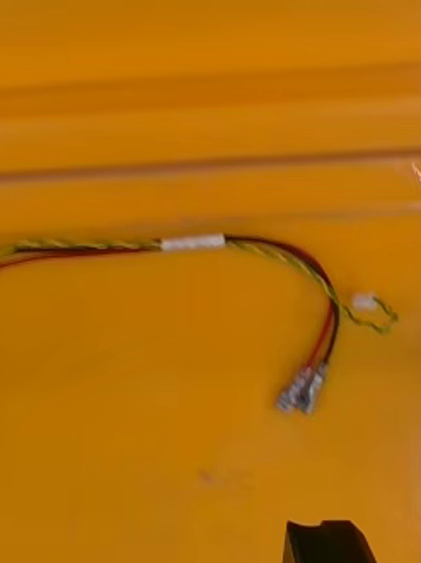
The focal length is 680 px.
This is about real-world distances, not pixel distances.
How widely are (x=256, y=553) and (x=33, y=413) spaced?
11.8cm

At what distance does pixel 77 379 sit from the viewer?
0.28 m

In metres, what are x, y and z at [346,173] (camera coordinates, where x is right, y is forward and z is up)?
(0.038, 0.192, 0.031)

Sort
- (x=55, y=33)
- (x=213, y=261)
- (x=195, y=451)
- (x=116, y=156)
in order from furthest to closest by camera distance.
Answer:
(x=195, y=451) → (x=213, y=261) → (x=55, y=33) → (x=116, y=156)

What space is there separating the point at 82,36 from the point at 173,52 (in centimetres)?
3.3

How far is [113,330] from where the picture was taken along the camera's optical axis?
271 millimetres

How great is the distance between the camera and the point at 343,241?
0.27 metres

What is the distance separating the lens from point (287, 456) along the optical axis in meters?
0.30

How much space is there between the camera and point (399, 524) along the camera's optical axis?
314 millimetres

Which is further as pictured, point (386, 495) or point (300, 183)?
point (386, 495)

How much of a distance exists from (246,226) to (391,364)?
0.08m

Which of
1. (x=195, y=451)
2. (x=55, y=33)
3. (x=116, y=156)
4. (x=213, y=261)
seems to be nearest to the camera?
(x=116, y=156)

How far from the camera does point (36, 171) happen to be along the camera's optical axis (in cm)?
18.5

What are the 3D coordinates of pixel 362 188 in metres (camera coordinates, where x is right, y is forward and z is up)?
(0.042, 0.194, 0.027)

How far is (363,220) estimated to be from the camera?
0.27 m

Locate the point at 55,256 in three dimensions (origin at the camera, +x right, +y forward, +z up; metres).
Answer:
(-0.061, 0.259, 0.010)

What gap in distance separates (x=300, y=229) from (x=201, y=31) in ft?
0.27

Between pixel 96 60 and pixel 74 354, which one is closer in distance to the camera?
pixel 96 60

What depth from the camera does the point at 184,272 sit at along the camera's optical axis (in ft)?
0.87

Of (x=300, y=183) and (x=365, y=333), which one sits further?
(x=365, y=333)

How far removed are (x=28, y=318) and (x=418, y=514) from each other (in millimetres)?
189

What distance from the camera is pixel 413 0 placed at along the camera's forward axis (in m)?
0.24

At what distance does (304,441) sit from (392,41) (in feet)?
0.54
